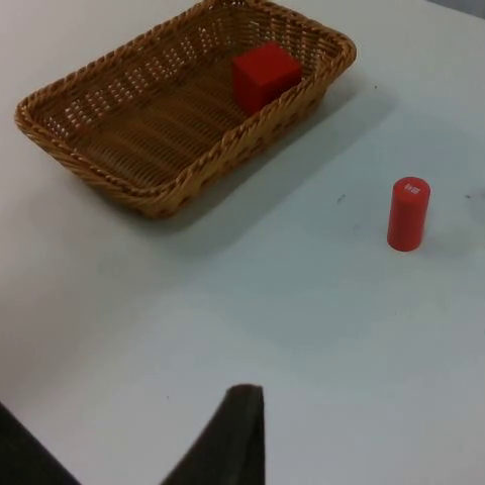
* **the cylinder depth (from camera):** 475 millimeters
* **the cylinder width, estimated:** 28 millimeters
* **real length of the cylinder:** 64 millimeters
